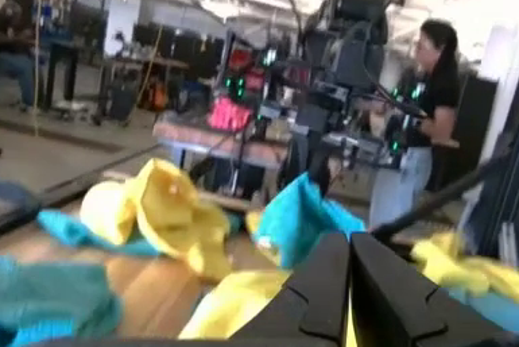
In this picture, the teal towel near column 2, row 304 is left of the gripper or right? It's left for the teal towel near column 2, row 304.
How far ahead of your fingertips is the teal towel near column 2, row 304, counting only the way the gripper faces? Looks like 14.1 cm.
